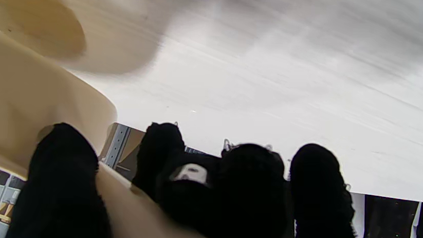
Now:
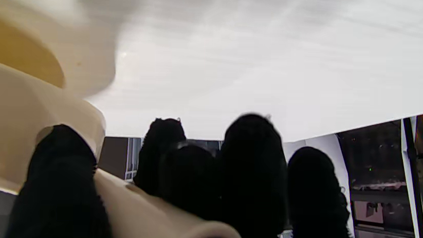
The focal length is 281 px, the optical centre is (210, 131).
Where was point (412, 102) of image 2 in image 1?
[390, 191]
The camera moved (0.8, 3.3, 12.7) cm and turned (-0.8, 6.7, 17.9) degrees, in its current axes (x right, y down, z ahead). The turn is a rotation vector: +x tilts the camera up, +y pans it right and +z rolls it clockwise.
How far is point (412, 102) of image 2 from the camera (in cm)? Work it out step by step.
In image 1: (390, 191)
Lens distortion: small
Without the rotation = (390, 191) rotated by (0.8, -6.7, -17.9) degrees = (355, 134)
Shift in x = 355 - 412 = -57 px
Pixels from centre = 355 - 210 = 145 px
Depth = (focal length · move right - pixels from centre · move ahead) / shift = (281 · 0.8 - 145 · 12.7) / (-57) = (224.8 - 1841.5) / (-57) = -1616.7 / (-57) = 28.4 cm
